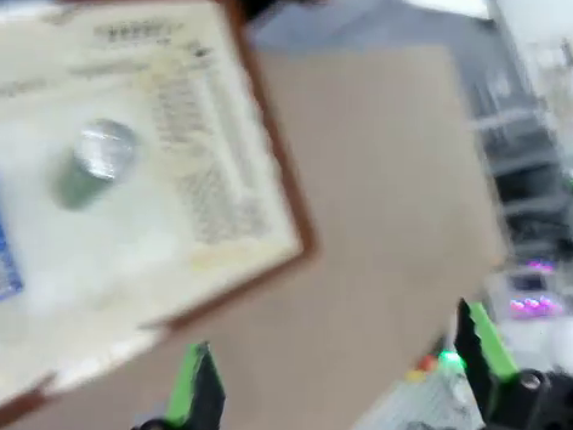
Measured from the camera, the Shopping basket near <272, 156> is 0.368 meters away.
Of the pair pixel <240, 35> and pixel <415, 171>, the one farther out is pixel <415, 171>.
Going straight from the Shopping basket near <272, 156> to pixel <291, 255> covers 0.086 meters.
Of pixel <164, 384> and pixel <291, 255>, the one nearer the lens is pixel <291, 255>.
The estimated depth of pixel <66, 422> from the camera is 0.380 meters.
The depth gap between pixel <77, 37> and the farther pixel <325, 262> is 0.343 meters.
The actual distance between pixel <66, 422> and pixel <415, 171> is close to 0.748 meters.
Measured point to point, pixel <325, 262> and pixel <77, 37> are 0.469 meters apart.
